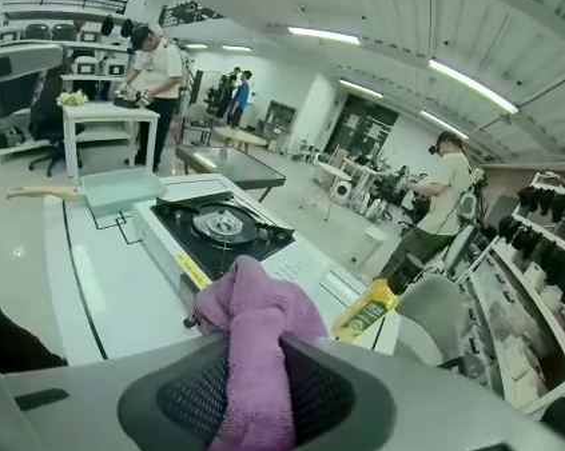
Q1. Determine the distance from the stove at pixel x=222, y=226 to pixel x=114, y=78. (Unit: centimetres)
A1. 340.7 centimetres

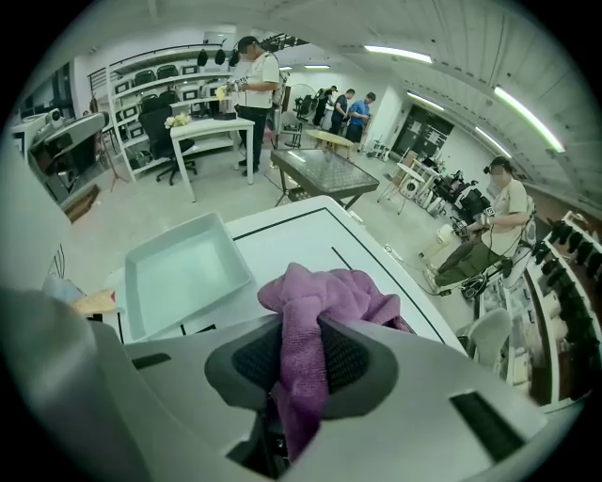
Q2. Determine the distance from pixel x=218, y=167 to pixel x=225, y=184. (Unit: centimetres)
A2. 60.0 centimetres

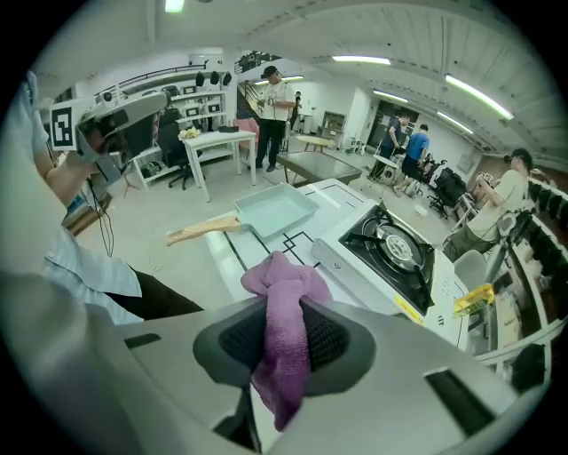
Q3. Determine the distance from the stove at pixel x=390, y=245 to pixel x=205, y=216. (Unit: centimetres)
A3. 179.4 centimetres

